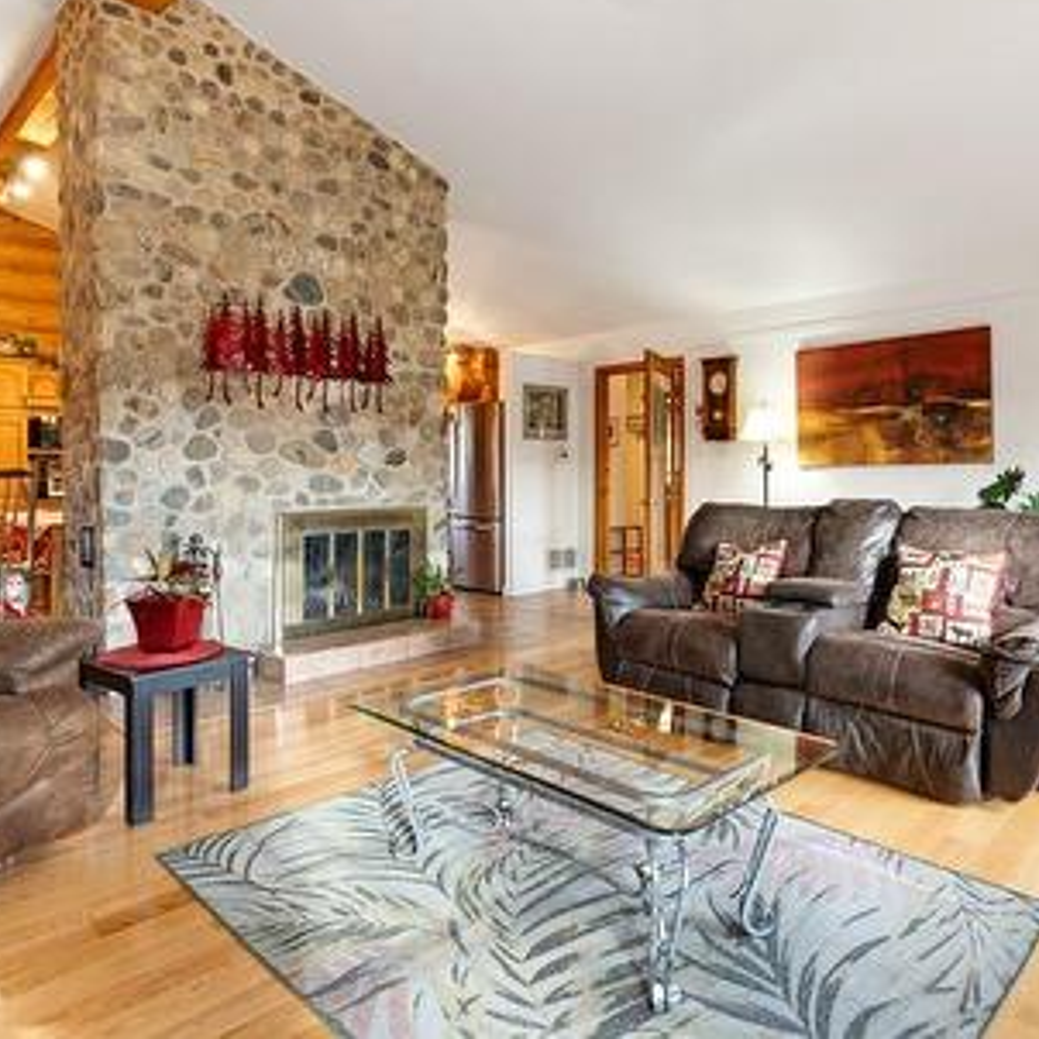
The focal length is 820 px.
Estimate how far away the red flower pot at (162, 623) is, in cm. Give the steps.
Endpoints: (127, 607), (207, 607)
True span ≈ 26.3 cm
Span in the image = 207 - 127 = 80 px
Distance from the camera = focal length * true span / span in the image = 820 * 26.3 / 80 = 269.6 cm
